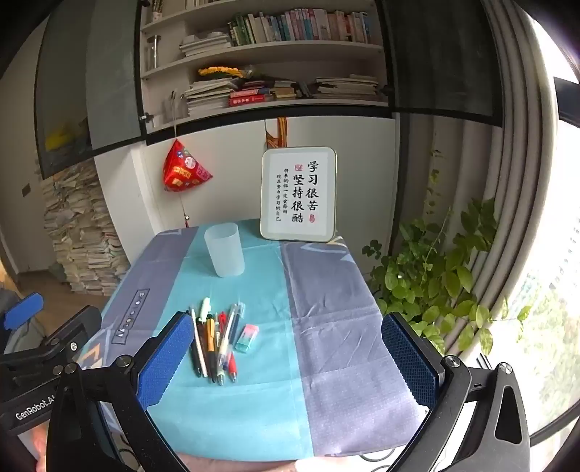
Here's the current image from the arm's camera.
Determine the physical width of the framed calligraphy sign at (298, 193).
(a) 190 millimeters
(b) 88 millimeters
a
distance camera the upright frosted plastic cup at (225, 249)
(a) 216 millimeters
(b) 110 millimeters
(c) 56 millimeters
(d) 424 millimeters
d
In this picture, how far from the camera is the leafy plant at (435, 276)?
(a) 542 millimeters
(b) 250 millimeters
a
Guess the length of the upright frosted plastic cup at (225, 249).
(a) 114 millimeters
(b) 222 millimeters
a
